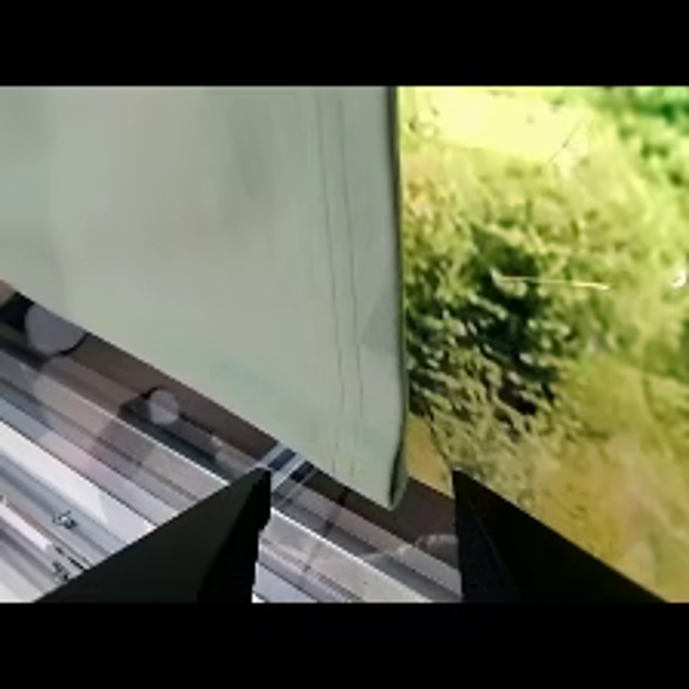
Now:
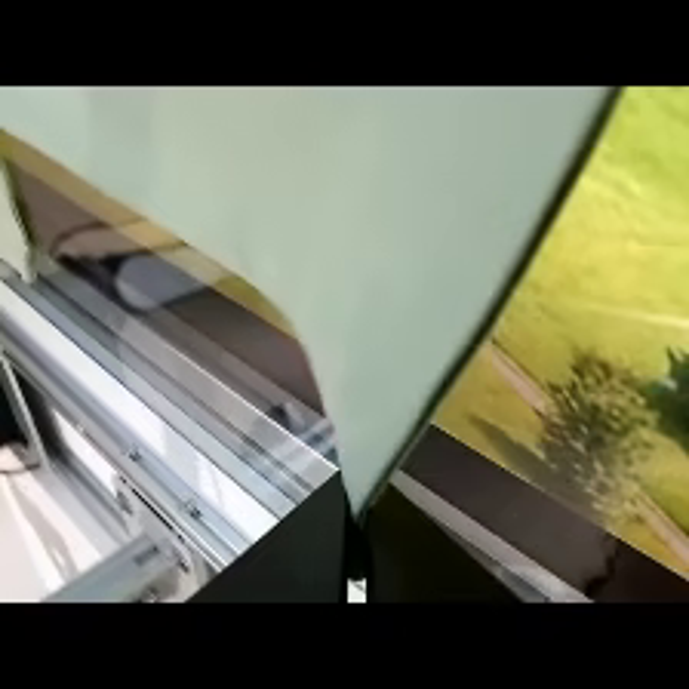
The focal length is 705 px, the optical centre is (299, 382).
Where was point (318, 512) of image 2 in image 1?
on the gripper
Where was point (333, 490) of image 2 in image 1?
on the gripper
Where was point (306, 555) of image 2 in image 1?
on the gripper
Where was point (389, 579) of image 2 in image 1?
on the gripper
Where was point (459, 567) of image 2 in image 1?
on the gripper
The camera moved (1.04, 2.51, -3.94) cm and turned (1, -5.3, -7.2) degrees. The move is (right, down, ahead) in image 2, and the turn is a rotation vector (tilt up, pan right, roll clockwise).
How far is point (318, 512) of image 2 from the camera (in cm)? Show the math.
In image 1: it moves with the camera, so can't triangulate
Depth ≈ 13.7 cm
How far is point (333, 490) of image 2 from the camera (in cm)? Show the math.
In image 1: it moves with the camera, so can't triangulate
Depth ≈ 14.9 cm
